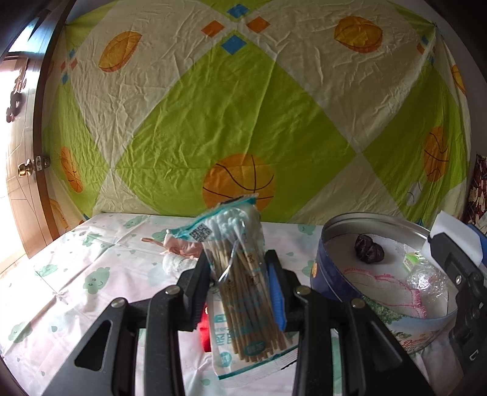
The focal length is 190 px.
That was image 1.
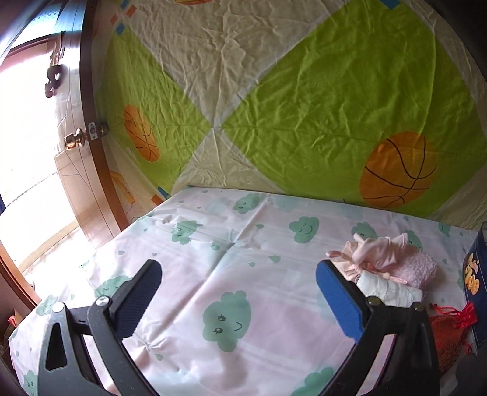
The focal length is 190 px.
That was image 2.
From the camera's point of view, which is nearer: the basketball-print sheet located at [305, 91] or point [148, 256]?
The basketball-print sheet located at [305, 91].
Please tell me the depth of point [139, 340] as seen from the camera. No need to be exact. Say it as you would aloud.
One hundred thirty-one millimetres.
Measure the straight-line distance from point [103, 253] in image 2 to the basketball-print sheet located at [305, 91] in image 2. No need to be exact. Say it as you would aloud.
Four hundred millimetres.
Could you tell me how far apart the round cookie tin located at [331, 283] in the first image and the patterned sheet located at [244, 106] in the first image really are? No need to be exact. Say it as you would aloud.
Three hundred eight millimetres.
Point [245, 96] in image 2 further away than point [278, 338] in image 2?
Yes.
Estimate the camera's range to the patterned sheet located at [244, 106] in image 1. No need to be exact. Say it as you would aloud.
Three hundred two millimetres.
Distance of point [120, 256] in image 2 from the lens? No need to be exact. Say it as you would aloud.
Two hundred forty-two millimetres.
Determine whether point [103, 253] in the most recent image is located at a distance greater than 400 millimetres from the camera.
No.
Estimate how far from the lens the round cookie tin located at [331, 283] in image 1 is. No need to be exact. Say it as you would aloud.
One hundred sixty-six millimetres.
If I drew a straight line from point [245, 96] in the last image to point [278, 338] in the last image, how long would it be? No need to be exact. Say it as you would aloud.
Three hundred nine millimetres.
